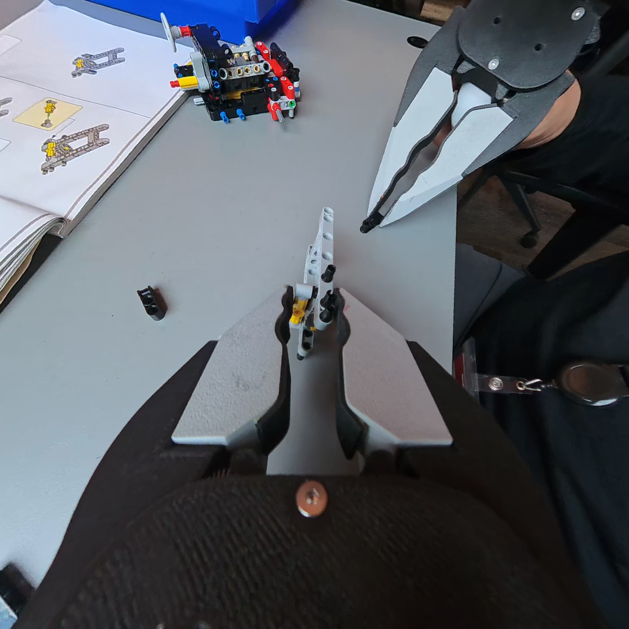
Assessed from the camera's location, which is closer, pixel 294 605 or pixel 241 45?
pixel 294 605

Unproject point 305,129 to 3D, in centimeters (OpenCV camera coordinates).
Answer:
(-0.9, -18.5, 26.5)

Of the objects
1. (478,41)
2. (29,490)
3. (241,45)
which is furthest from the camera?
(241,45)

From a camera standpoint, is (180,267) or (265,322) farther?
(180,267)

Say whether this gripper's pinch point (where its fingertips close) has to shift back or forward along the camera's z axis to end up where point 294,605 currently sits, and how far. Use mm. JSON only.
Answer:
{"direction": "back", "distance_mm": 114}

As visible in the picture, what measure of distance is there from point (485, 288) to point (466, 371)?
14.9 cm

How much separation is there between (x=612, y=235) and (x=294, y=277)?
1847 millimetres

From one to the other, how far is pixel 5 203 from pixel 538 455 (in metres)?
0.407

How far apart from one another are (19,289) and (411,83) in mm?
292

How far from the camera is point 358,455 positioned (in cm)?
14.8

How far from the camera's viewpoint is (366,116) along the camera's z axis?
0.287 m

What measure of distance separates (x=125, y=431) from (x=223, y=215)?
180 millimetres

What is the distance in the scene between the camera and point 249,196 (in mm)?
219

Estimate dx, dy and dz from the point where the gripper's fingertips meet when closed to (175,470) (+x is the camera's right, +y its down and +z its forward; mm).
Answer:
(-30, 49, -95)

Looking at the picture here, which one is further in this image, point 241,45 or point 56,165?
point 241,45

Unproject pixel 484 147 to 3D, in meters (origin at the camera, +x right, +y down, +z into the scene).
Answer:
(0.115, -0.113, 0.178)

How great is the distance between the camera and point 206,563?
42 millimetres

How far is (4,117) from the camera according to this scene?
21.7cm

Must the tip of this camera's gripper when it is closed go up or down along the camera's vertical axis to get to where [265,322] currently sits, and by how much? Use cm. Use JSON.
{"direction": "down", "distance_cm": 1.8}

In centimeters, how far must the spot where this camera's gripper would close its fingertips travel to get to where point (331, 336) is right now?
4.0

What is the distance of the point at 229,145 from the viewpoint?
0.242 m

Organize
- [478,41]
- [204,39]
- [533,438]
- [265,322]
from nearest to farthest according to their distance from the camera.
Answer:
[265,322] < [478,41] < [533,438] < [204,39]

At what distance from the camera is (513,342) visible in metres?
0.241

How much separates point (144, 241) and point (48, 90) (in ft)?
0.642

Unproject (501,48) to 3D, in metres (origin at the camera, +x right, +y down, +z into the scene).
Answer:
(0.116, -0.165, 0.163)

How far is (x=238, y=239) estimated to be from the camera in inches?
7.86

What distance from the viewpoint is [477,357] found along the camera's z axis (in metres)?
0.266
